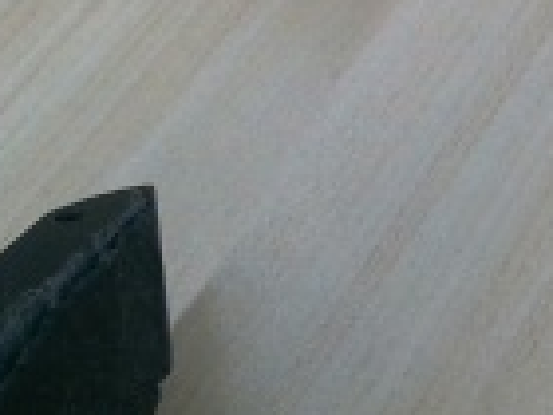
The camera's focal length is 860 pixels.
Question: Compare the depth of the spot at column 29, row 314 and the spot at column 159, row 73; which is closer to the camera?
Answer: the spot at column 29, row 314

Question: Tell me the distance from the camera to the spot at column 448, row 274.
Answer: The spot at column 448, row 274 sits about 4.2 inches away.

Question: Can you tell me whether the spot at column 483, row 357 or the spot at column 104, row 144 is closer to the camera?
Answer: That would be the spot at column 483, row 357.

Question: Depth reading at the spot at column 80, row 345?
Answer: Roughly 3.0 inches.

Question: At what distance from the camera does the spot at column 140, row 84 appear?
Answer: 5.0 inches, roughly.

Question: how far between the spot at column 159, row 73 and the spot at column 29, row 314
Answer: ~2.5 inches

